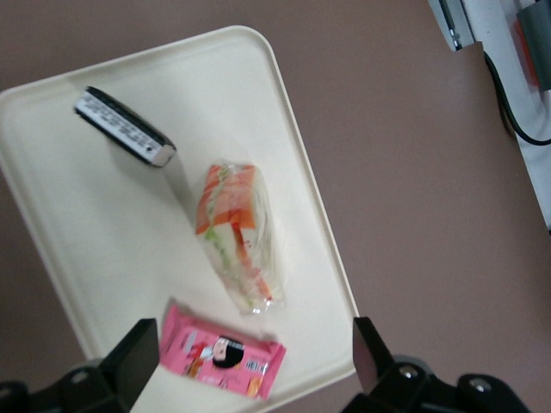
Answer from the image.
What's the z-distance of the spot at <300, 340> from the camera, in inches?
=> roughly 14.1 in
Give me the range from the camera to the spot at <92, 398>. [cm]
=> roughly 8.3 cm
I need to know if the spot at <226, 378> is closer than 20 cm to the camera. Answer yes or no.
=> no
